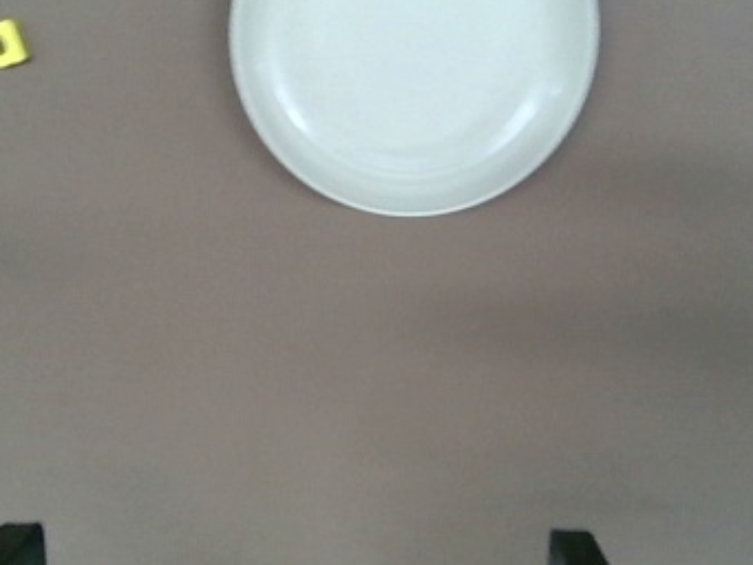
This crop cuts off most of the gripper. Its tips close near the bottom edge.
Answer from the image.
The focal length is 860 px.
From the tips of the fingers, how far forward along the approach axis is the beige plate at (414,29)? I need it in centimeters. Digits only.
33.5

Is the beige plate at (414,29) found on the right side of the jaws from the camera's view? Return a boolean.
true

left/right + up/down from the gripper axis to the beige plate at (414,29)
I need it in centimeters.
right: 4.4 / up: 13.9

